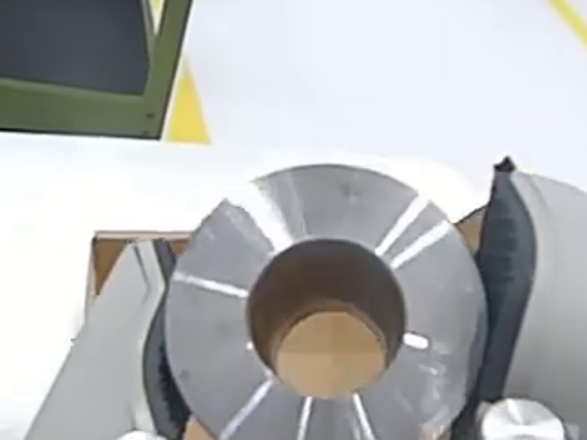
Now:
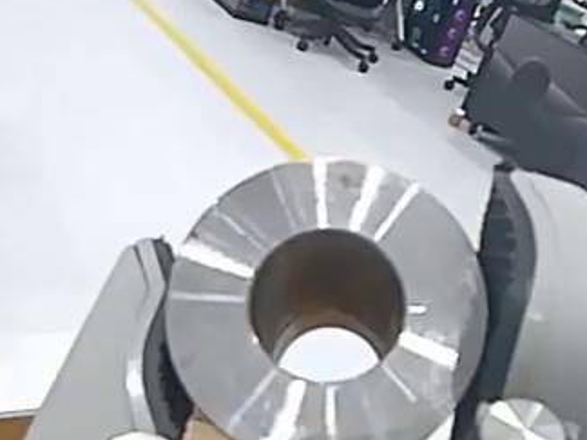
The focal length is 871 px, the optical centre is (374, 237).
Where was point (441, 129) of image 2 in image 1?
out of view
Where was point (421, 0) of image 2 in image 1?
out of view
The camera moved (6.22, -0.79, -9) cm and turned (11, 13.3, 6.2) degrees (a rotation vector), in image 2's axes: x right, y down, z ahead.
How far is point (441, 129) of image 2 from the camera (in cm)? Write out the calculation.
Same point in image 1: out of view, so can't triangulate
Depth by eye ≈ 362.8 cm
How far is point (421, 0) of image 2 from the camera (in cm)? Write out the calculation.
Same point in image 1: out of view, so can't triangulate
Depth by eye ≈ 452.2 cm
